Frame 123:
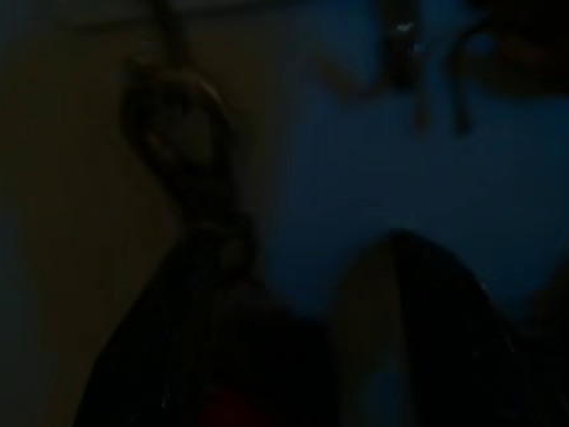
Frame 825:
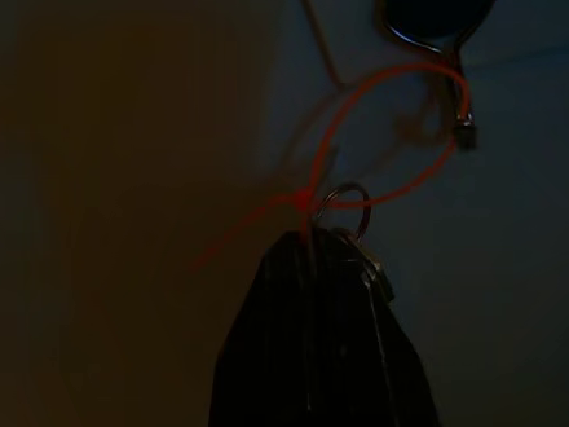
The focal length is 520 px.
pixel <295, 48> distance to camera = 11.3 centimeters
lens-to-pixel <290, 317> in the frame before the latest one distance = 11.3 centimeters
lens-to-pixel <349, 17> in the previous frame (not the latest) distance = 8.6 centimeters
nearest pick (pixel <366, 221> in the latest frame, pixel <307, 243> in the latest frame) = pixel <307, 243> in the latest frame
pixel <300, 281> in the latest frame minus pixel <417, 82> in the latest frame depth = -2.2 centimeters
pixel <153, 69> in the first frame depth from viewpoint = 9.4 centimeters
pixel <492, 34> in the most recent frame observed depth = 9.9 centimeters
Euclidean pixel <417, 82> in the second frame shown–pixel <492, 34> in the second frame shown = 1.7 centimeters
